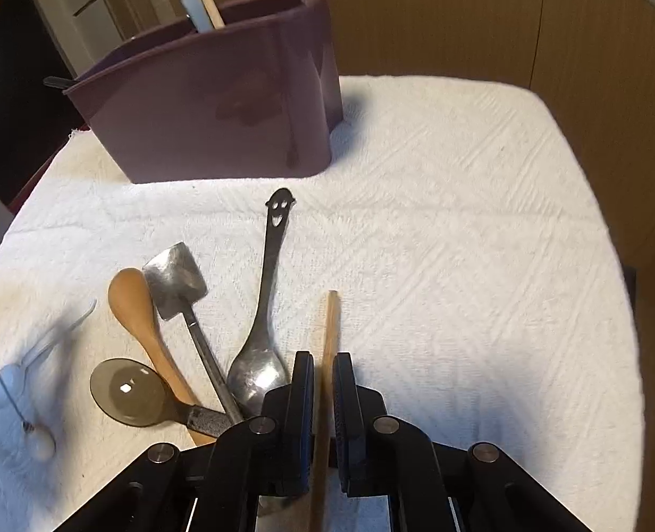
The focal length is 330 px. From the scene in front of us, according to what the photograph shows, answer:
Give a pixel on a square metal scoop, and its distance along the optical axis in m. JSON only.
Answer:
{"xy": [174, 280], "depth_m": 0.173}

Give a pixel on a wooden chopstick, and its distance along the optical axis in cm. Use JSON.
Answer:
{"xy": [329, 334], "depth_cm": 14.3}

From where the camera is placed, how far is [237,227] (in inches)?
7.50

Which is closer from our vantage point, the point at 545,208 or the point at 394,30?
the point at 545,208

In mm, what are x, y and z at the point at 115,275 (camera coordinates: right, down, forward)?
(-142, 5, 187)

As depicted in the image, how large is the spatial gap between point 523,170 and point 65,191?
427mm

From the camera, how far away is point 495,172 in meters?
0.185

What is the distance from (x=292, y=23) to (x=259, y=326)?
0.468 ft

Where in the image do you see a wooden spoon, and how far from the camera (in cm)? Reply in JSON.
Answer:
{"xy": [137, 307], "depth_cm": 16.3}

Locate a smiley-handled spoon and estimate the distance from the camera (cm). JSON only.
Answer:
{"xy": [264, 307], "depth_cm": 15.4}

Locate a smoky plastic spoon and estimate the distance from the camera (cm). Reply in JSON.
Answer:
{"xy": [129, 390], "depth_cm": 12.9}

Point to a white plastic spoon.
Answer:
(7, 384)

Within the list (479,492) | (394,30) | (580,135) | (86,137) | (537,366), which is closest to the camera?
(479,492)

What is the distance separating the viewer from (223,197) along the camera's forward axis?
0.678 feet

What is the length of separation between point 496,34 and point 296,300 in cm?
56.7

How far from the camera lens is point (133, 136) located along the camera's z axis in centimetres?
19.1

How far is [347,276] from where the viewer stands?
0.530 feet

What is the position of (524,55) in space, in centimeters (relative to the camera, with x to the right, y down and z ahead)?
(33.9, -36.2, 39.9)

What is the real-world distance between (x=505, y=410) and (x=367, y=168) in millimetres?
158

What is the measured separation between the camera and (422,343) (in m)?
0.138

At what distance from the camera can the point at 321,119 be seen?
17.7cm

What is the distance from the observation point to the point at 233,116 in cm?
16.9

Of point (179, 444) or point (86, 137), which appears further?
point (86, 137)
